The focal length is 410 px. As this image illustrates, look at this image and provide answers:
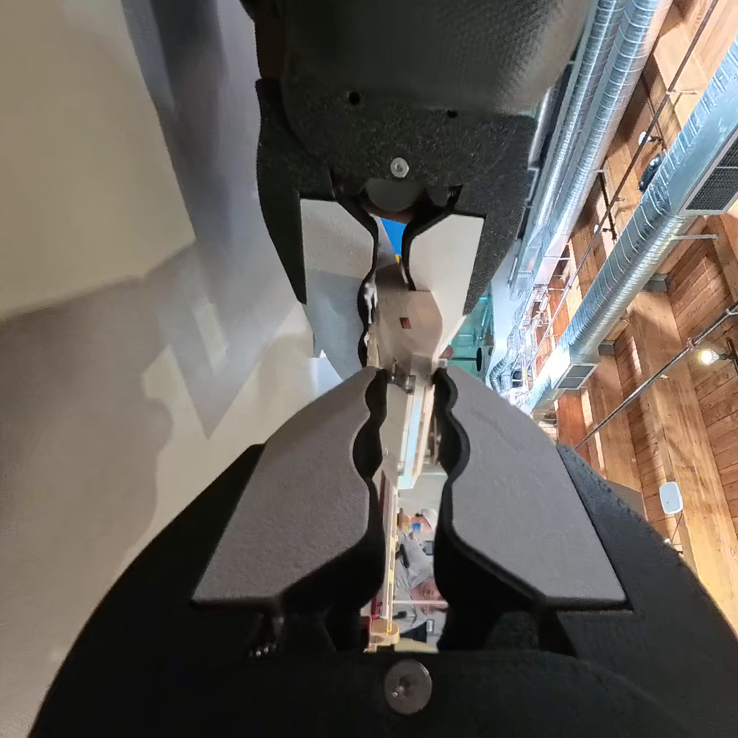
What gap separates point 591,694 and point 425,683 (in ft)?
0.065

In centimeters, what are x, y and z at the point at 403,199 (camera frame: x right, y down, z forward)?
(1.6, -6.8, 17.6)

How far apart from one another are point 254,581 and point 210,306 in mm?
131

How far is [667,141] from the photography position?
392.7cm

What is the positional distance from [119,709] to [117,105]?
0.460ft

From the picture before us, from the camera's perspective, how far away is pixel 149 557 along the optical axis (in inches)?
2.83

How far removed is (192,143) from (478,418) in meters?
0.143

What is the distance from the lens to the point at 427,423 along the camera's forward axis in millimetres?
145

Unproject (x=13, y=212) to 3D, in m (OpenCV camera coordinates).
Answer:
(-0.071, -0.031, 0.097)

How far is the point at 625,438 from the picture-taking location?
4.445 m

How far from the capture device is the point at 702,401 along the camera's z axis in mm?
3316

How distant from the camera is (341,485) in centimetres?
8.3

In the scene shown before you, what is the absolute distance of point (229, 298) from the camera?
0.190 meters

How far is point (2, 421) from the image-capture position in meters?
0.092

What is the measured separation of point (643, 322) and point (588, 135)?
242.6cm

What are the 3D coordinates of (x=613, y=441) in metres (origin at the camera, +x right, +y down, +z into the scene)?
(2.883, 0.867, 4.453)

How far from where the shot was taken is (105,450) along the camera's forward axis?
0.118 meters

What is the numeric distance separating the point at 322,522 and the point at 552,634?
0.042 meters
